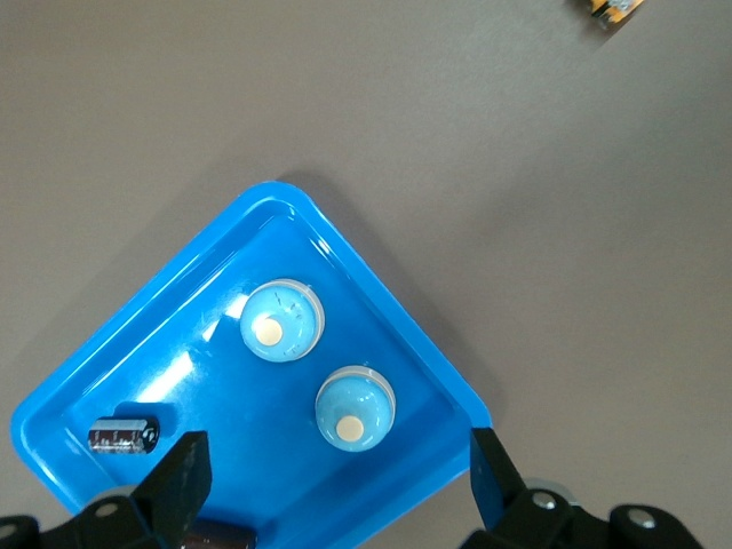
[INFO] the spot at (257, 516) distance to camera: 0.389 m
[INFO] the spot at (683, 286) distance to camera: 0.329 m
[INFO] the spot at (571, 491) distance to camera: 0.360 m
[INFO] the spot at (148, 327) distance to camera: 0.359 m
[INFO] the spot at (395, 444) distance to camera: 0.368 m
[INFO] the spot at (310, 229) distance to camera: 0.326 m
